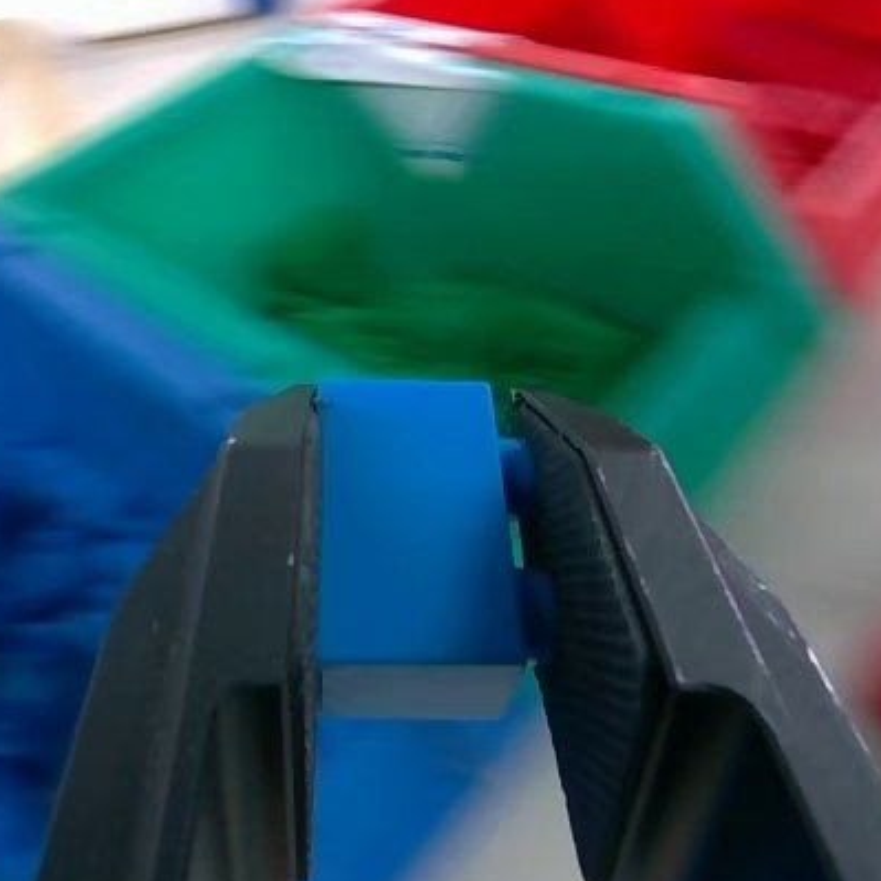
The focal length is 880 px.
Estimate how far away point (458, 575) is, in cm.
8.3
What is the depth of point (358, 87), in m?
0.270
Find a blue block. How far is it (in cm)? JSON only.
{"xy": [418, 595], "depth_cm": 8.3}
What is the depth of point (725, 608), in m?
0.061
